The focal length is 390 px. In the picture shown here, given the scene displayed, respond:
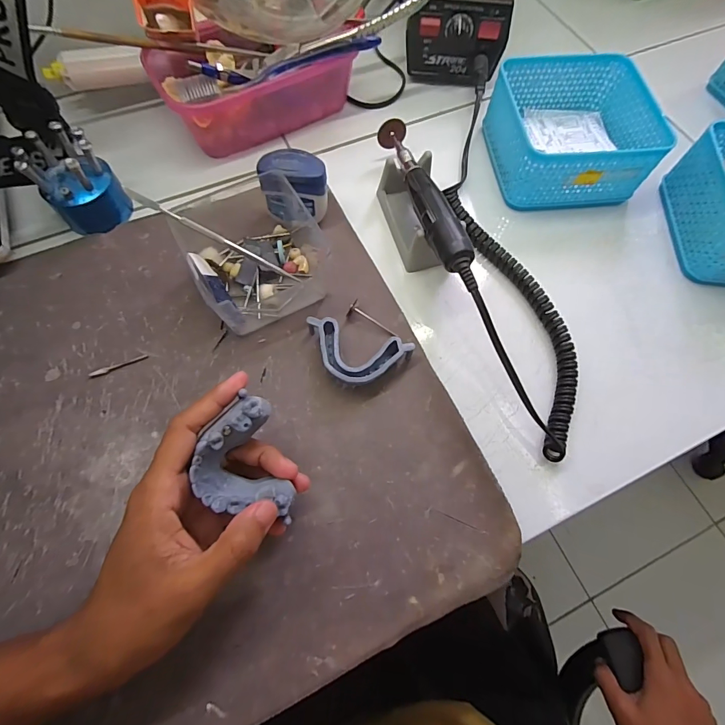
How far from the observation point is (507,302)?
1.137 ft

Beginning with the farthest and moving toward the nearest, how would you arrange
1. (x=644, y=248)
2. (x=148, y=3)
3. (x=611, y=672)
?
(x=611, y=672) > (x=644, y=248) > (x=148, y=3)

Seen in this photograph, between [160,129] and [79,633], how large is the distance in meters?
0.586

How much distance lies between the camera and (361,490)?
0.915 feet

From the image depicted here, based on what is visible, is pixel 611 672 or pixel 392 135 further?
pixel 611 672

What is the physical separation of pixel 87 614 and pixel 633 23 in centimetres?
87.0

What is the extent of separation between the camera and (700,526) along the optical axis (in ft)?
3.361

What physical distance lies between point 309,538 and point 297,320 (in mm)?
167

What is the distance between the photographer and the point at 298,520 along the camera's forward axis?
0.887 feet

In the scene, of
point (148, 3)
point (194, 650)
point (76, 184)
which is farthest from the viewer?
point (76, 184)

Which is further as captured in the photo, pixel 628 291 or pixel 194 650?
pixel 628 291

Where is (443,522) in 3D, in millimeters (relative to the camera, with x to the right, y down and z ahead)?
(56, 111, 273)

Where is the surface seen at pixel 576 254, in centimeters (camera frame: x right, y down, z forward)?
(20.0, -10.1, 36.8)

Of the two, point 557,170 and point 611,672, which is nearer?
point 557,170

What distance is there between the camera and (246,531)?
209 mm

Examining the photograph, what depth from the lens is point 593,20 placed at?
22.39 inches

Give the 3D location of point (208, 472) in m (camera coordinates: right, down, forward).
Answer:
(-0.089, 0.063, 0.227)

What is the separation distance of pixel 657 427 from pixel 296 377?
0.930 feet

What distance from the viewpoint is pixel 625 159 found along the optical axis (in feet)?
1.107

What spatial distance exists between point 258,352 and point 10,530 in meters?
0.199

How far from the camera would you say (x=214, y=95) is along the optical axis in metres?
0.347

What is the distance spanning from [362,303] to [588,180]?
0.758 ft

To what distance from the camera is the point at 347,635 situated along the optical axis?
246 millimetres
